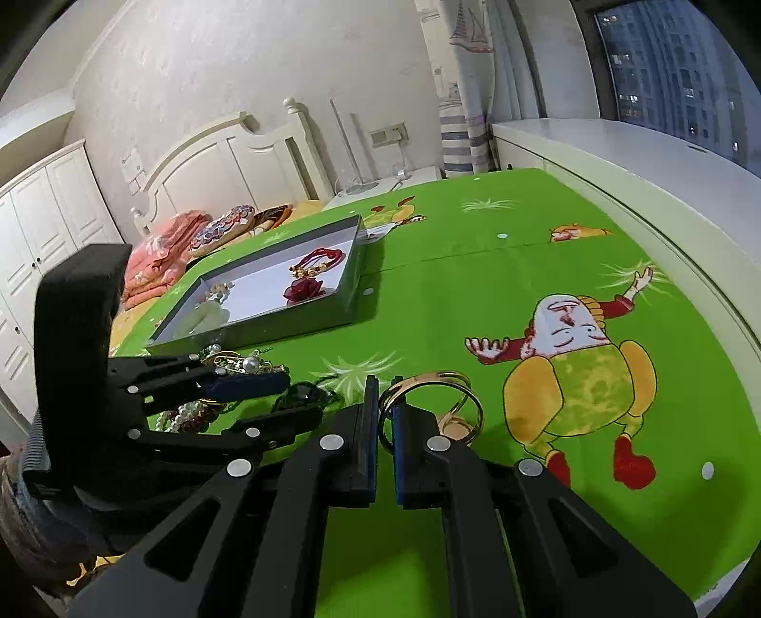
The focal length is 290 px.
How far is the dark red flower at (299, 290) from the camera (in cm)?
27.6
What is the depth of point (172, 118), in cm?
113.5
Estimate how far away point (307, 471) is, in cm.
6.6
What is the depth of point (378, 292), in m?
0.26
